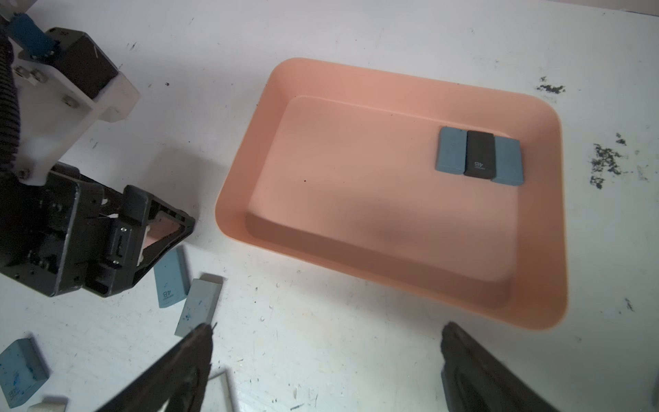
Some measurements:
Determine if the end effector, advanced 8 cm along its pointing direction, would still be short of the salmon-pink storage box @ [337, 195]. Yes.
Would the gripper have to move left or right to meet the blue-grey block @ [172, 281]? Pretty sure it's left.
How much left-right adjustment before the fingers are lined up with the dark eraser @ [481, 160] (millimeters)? 147 mm to the right or so.
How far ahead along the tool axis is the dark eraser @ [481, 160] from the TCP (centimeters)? 15.6 cm in the pointing direction.
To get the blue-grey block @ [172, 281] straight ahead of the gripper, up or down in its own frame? You'd move down.
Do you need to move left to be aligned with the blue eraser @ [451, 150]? No.
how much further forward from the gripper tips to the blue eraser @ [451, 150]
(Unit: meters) About 0.165 m, forward only.
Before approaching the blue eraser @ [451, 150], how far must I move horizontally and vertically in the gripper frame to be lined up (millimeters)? Move the gripper 121 mm to the right and 30 mm up.
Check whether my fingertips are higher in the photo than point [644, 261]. No.
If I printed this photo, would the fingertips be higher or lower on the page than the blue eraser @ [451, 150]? The fingertips are lower in the photo.
